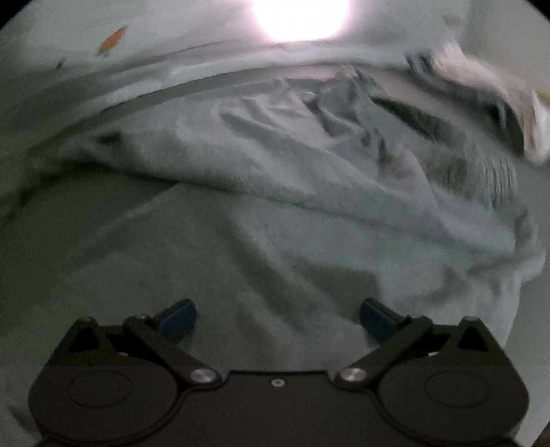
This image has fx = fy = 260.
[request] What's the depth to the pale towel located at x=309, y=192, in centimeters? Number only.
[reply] 20.9
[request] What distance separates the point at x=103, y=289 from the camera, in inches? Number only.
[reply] 6.8
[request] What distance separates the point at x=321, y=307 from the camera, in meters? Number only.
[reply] 0.162
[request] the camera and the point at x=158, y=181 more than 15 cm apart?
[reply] yes
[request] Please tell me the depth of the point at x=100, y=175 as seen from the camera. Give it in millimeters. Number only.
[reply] 264
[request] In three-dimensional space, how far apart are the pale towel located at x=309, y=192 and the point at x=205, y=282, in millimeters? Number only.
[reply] 111
